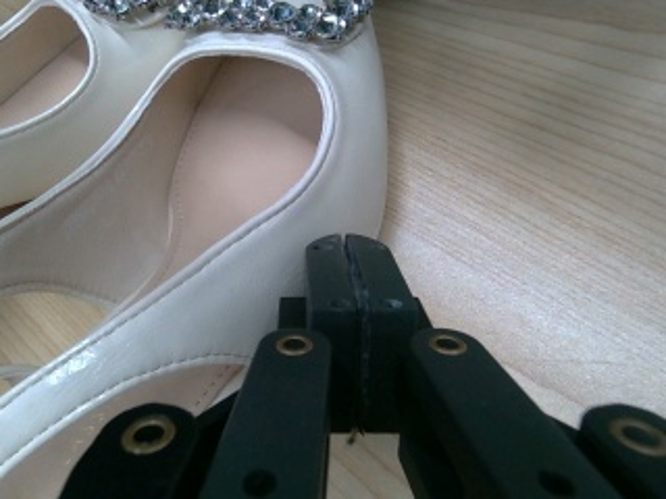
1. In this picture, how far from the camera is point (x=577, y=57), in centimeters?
The camera is separated from point (x=577, y=57) by 14.0 cm.
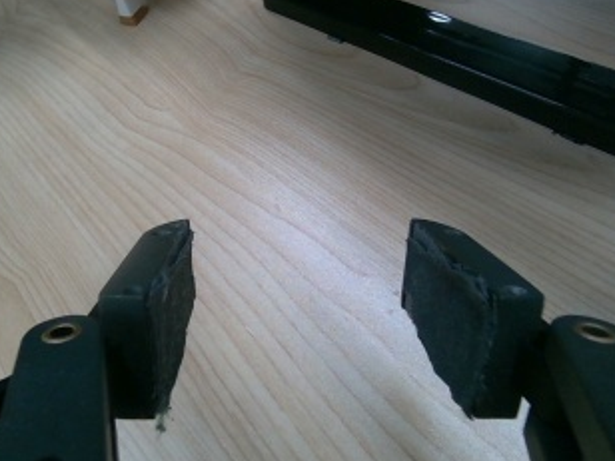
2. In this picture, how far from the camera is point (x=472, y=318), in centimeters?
The camera is separated from point (x=472, y=318) by 7.6 cm.
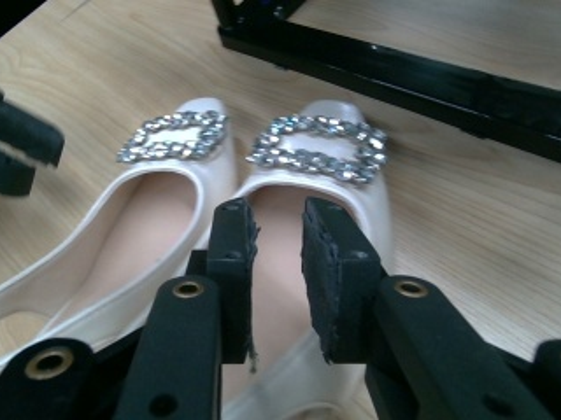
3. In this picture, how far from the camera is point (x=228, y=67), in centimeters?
The camera is separated from point (x=228, y=67) by 27.7 cm.
